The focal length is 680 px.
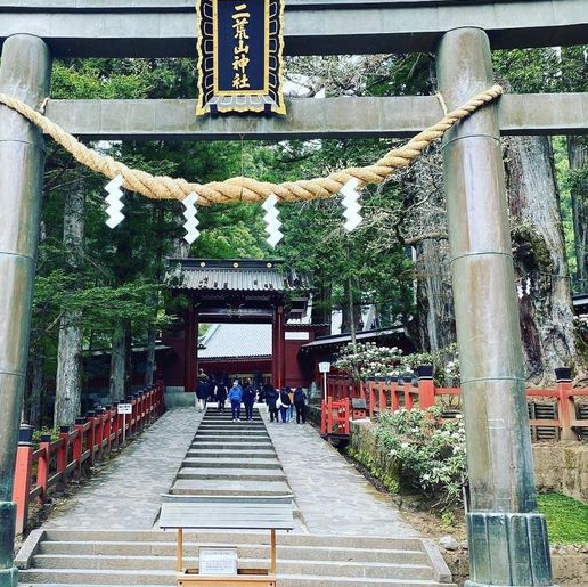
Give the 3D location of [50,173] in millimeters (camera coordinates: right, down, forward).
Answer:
(-4895, -2407, 13533)

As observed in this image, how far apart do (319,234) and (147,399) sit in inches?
263

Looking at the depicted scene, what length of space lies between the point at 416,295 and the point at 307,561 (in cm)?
1209

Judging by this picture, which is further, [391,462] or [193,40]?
[391,462]

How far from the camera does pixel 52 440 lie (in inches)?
419

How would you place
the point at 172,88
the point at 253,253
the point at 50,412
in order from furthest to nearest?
the point at 253,253 → the point at 50,412 → the point at 172,88

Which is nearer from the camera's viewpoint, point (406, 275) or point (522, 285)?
point (522, 285)

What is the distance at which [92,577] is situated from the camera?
755 centimetres

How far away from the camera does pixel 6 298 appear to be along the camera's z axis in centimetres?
643

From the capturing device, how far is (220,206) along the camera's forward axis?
19848 mm

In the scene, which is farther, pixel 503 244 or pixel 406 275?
pixel 406 275

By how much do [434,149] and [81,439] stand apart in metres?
9.44

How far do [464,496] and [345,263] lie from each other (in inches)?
412

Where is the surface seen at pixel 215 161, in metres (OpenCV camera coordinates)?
(-2.12, -3.58, 18.34)

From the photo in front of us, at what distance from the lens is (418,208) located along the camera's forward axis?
14.5 m

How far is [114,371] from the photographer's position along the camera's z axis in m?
19.6

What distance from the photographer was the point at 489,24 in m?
6.93

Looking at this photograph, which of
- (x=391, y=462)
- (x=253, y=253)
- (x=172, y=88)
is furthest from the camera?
(x=253, y=253)

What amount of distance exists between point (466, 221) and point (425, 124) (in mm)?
1091

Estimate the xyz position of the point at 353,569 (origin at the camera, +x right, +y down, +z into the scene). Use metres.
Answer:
(0.67, 3.12, 7.88)

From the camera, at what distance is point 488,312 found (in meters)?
6.39

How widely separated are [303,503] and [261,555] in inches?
83.6

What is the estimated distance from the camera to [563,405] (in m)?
10.5
